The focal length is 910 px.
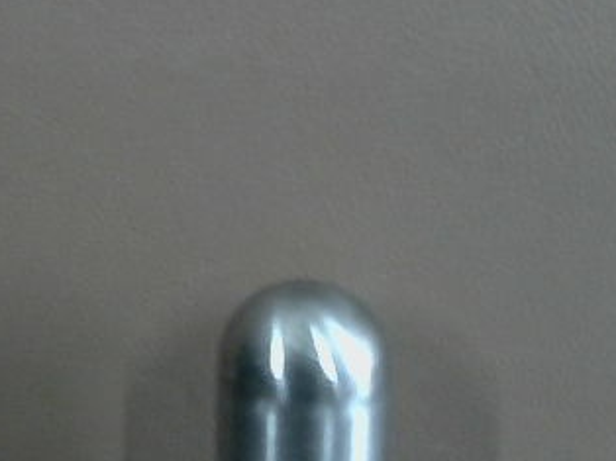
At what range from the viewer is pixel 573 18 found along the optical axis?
0.137 metres

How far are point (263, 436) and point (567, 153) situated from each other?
0.067 m

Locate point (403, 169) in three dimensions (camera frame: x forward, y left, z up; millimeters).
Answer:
(145, -15, 10)

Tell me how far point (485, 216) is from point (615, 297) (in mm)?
25

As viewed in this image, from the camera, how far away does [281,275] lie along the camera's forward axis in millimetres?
151

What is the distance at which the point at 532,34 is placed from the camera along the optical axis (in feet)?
0.451

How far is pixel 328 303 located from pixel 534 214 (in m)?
0.035

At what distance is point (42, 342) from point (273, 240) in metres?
0.045

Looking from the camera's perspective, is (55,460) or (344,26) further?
(55,460)

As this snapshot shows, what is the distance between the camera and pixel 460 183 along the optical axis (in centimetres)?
14.5

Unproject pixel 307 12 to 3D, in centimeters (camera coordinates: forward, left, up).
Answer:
(13.8, 0.0, 3.3)

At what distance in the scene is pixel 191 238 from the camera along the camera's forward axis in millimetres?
149

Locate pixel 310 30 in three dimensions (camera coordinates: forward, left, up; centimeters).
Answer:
(13.8, 0.0, 3.1)

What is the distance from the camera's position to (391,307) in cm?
15.2

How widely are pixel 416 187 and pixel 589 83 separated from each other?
1.17 inches

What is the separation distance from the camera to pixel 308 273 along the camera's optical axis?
151 millimetres

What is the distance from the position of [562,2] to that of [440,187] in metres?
0.033

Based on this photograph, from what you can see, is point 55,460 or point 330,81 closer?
point 330,81

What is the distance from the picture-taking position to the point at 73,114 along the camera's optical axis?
144 mm

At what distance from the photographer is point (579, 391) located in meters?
0.156
